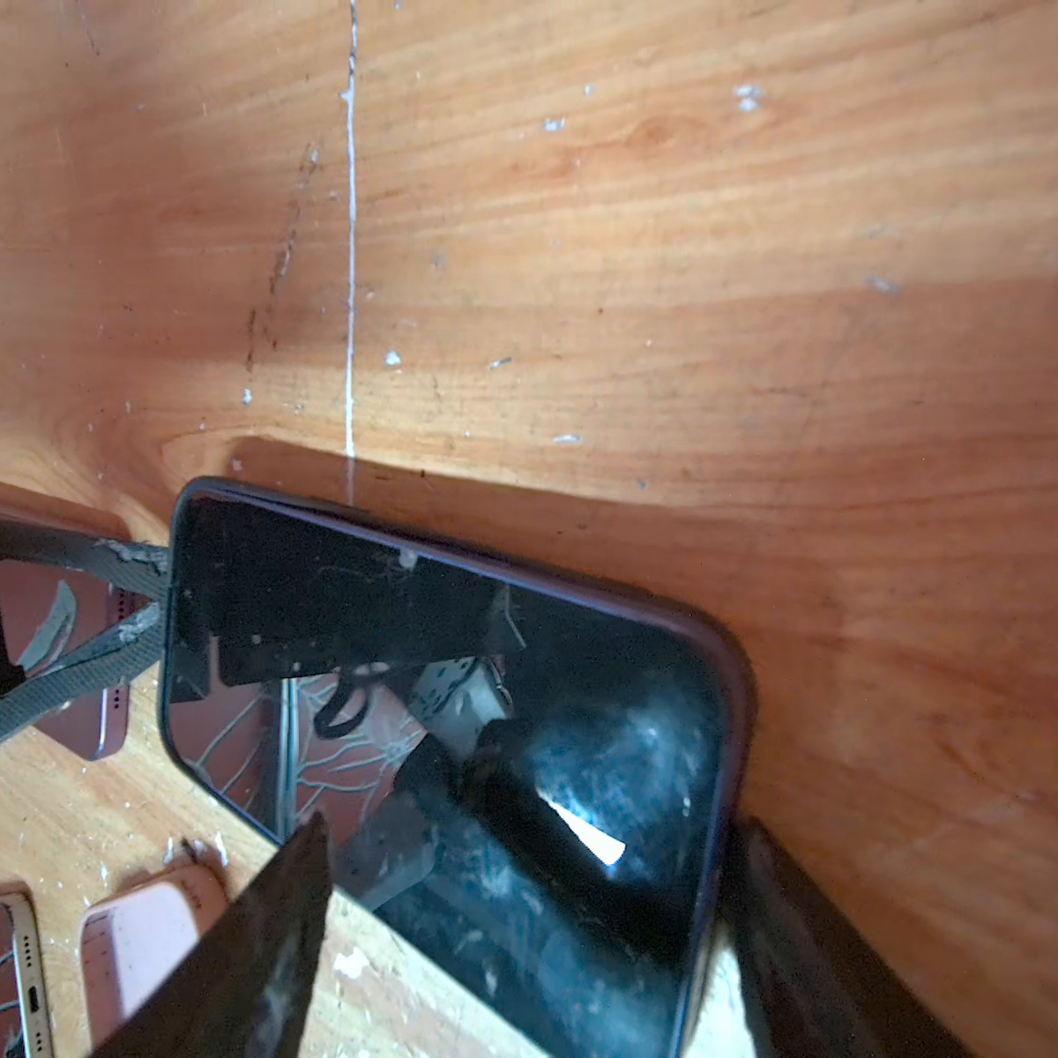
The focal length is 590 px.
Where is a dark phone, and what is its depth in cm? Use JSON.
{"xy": [497, 711], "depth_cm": 10.5}
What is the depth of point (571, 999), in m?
0.098
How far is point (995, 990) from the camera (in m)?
0.079
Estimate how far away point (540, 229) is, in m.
0.117
